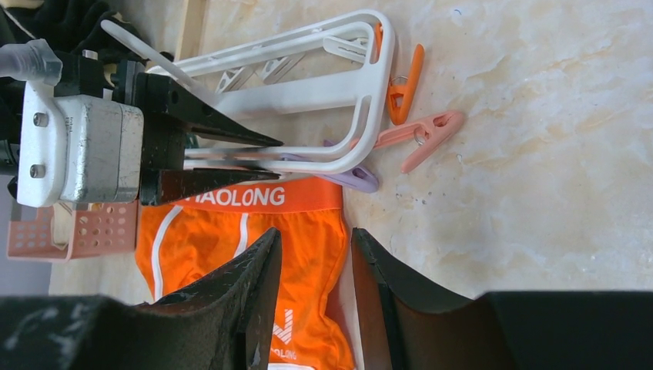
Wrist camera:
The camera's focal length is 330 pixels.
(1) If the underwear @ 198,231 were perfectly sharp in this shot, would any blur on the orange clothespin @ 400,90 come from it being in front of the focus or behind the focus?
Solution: in front of the focus
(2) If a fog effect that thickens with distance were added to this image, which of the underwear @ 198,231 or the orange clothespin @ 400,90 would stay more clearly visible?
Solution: the orange clothespin
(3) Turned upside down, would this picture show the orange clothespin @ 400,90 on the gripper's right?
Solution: no
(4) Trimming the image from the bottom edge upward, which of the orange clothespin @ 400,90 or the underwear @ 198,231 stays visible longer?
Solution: the orange clothespin
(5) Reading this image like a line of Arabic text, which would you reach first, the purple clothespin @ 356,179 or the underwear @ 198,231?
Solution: the purple clothespin
